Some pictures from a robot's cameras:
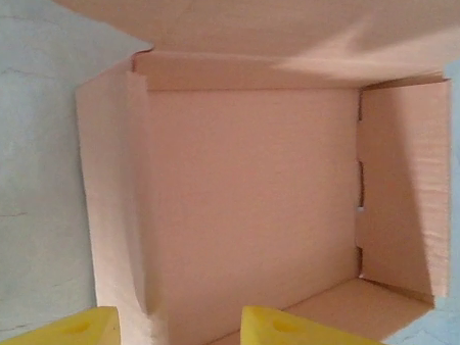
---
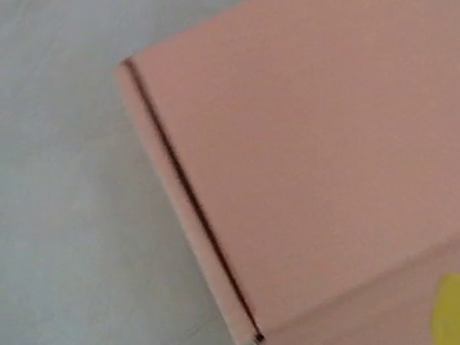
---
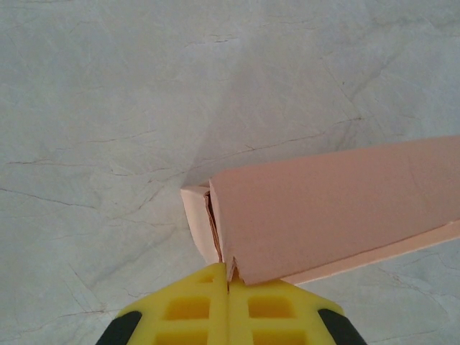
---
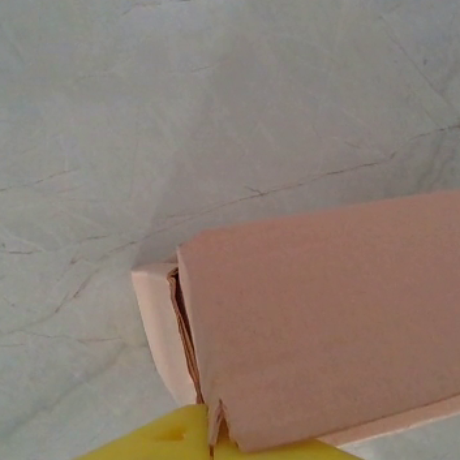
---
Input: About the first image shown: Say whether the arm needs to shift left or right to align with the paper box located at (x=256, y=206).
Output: right
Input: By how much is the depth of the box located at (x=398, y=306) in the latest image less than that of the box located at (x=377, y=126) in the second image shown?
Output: 3.0 inches
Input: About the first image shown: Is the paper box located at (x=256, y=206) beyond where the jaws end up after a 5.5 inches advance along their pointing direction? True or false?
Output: false
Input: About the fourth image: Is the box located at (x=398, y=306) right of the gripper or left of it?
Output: right
